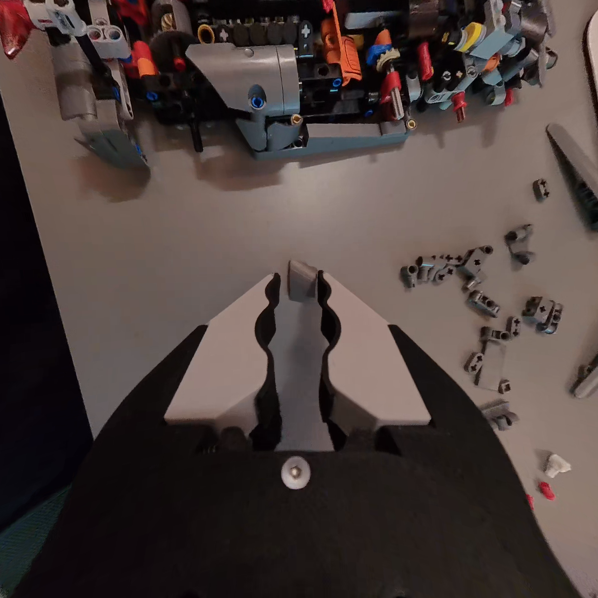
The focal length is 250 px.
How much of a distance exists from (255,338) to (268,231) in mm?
89

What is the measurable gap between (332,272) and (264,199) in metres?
0.063

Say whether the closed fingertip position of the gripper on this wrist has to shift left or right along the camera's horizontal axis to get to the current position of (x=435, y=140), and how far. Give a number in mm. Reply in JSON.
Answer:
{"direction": "right", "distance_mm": 93}

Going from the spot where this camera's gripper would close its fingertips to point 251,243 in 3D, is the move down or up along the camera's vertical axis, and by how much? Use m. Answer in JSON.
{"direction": "up", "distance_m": 0.019}

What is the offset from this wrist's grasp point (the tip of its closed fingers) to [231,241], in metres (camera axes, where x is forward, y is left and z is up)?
(0.001, 0.041, 0.020)

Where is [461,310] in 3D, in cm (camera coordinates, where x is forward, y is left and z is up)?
(17.4, -11.3, -0.8)

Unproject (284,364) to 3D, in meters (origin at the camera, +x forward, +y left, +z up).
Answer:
(0.157, 0.009, -0.041)

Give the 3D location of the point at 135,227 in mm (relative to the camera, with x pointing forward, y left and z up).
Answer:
(146, 95, 41)

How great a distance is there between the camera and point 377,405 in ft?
0.218

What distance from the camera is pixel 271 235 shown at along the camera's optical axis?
156 millimetres

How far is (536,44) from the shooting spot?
0.469 ft

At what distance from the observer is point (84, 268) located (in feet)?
0.464

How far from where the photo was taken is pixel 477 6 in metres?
0.130

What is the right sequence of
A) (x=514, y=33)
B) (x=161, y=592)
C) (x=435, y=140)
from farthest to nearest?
(x=435, y=140)
(x=514, y=33)
(x=161, y=592)

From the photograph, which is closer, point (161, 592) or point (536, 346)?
point (161, 592)

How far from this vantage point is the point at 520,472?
0.584 ft

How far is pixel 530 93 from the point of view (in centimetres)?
18.2

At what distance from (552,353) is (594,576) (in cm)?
16.8

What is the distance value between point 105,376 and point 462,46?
26.4cm

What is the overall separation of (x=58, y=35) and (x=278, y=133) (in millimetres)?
100

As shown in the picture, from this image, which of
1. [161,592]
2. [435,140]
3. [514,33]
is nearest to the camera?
[161,592]

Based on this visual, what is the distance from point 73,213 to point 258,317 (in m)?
0.132

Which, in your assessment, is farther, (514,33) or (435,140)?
(435,140)

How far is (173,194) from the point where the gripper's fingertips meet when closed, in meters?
0.089

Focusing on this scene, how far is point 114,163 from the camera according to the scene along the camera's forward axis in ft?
0.442

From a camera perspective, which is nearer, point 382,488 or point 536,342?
point 382,488

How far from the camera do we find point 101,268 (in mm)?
143
